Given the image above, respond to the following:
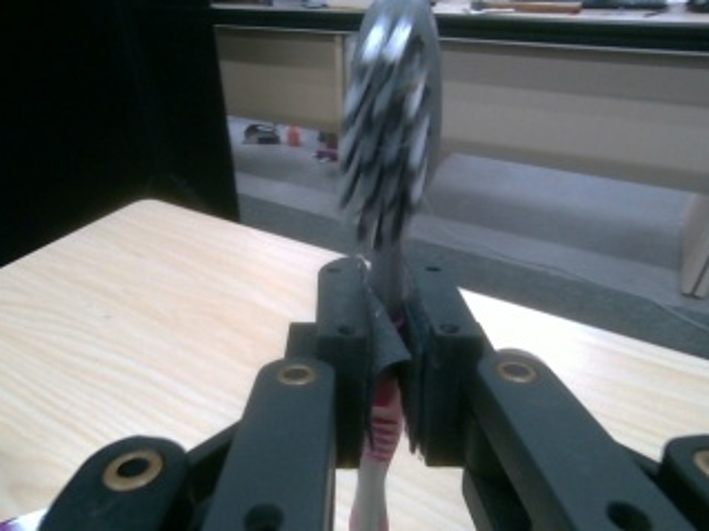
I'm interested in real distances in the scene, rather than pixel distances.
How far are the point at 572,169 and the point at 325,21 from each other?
0.849 metres

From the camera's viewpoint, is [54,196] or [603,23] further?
[54,196]

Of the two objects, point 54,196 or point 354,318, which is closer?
point 354,318

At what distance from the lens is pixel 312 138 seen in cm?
258.5

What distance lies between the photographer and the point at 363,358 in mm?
77

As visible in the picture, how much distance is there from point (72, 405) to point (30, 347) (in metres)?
0.098

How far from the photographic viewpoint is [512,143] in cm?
152.6

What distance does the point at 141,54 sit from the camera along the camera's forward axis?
1.333m

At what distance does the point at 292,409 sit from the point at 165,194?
5.384ft

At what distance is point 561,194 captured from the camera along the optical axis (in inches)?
81.12

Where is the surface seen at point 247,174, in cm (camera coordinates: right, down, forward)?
(-51.4, -43.8, 230.5)

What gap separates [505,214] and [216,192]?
1.108 meters

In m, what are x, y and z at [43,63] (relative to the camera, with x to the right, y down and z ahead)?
(-0.804, -0.523, 1.206)

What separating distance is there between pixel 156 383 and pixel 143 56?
125.2 centimetres

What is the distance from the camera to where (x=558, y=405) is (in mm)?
63

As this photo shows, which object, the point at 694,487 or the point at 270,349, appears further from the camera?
the point at 270,349

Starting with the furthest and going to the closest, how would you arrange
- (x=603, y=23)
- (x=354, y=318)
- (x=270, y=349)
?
(x=603, y=23), (x=270, y=349), (x=354, y=318)

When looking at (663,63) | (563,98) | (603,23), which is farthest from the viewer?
(563,98)

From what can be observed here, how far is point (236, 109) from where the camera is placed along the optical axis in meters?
1.933

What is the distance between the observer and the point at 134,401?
37.4 centimetres

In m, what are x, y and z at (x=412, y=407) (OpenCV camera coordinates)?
(0.010, 0.025, 0.085)

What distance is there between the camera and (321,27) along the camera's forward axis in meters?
1.177

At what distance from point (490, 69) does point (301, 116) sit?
2.292 feet
